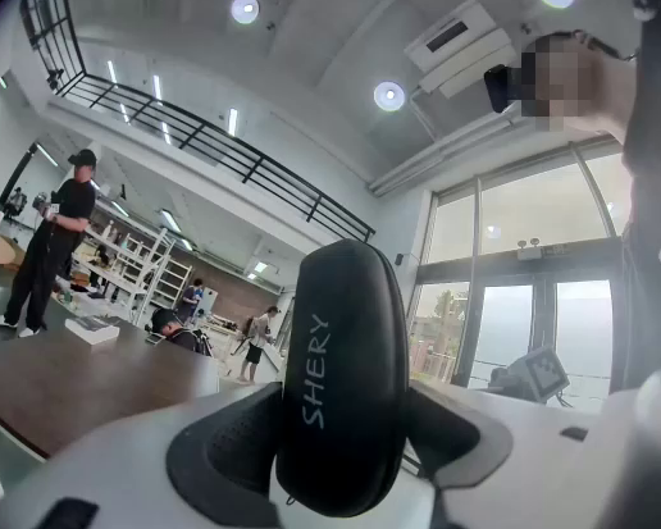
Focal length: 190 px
Of the spot at pixel (441, 361) and the spot at pixel (306, 147), the one nearer the lens is the spot at pixel (441, 361).
The spot at pixel (178, 210) has a depth from the camera of 12.0 feet.
Between the spot at pixel (424, 336) and the spot at pixel (429, 170), the greater distance from the camera belongs to the spot at pixel (429, 170).
As the crow flies, the spot at pixel (437, 227) to the spot at pixel (306, 147) is 9.9 feet.
Along the camera's viewing axis, the spot at pixel (483, 185) is 8.5 feet out.
